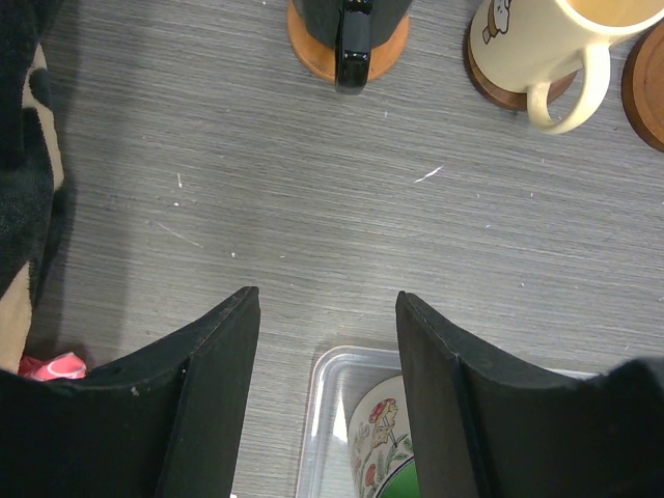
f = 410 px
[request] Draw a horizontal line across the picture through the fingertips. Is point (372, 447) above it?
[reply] No
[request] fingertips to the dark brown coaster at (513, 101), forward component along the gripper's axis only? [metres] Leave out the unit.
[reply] 0.197
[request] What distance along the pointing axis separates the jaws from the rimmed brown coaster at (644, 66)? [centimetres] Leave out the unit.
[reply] 22.0
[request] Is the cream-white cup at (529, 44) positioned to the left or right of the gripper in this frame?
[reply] right
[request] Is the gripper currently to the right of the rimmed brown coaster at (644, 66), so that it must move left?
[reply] No
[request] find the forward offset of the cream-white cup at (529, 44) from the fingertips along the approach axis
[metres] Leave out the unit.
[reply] 0.168
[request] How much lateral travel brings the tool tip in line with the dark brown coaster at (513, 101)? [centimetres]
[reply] 13.6 to the right
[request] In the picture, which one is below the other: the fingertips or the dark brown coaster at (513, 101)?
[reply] The fingertips
